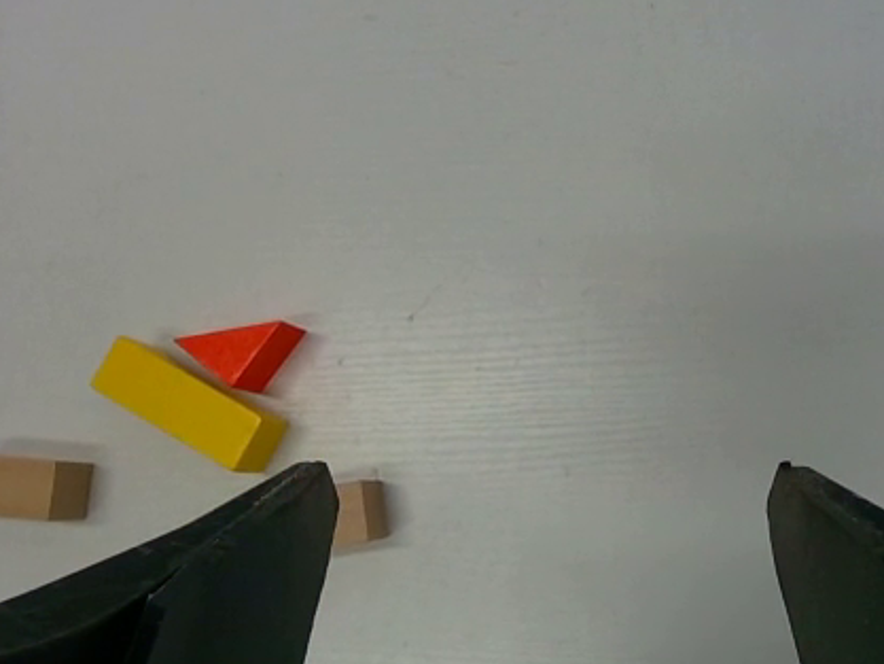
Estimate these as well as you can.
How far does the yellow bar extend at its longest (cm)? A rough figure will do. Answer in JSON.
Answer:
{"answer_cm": 8}
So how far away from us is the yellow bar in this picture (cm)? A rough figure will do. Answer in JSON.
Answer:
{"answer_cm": 33}
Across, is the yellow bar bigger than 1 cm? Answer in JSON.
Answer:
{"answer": true}
